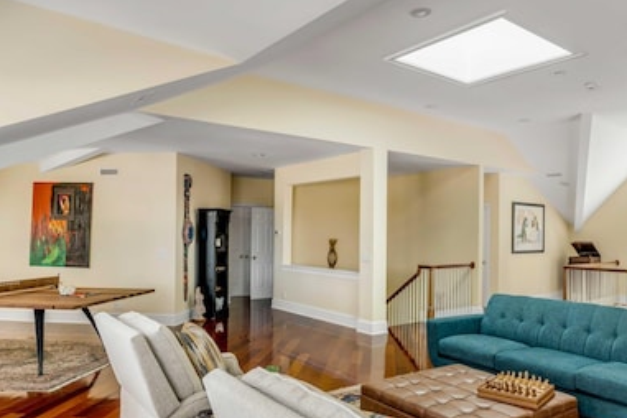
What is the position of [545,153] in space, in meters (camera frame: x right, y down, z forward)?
(4.03, -0.95, 8.03)

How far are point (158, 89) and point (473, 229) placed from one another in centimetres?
569

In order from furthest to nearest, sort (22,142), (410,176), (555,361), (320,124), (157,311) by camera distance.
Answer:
(410,176) > (157,311) > (320,124) > (22,142) > (555,361)

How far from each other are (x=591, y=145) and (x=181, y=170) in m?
6.52

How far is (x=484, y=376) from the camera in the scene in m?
3.28

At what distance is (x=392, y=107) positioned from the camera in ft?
21.8

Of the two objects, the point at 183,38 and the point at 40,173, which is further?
the point at 40,173

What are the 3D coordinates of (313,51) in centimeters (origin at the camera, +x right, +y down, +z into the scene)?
(1, -150, 461)

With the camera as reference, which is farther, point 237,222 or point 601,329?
point 237,222

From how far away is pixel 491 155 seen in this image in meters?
7.94

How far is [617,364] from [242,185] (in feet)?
26.3

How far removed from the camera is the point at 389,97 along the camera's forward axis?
6.12 metres

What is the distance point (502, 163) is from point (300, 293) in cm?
416

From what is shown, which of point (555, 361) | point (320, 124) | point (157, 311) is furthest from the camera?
point (157, 311)

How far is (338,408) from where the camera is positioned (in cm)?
126

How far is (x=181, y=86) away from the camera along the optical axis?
12.9 ft

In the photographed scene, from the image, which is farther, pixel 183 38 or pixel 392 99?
pixel 392 99

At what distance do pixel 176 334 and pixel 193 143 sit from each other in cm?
447

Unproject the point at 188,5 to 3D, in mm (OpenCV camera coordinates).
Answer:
(-756, -1239, 3002)

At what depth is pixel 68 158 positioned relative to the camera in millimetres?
7132

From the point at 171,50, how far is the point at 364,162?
11.6 ft

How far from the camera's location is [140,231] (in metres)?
7.42

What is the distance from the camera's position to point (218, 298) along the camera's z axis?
7991mm
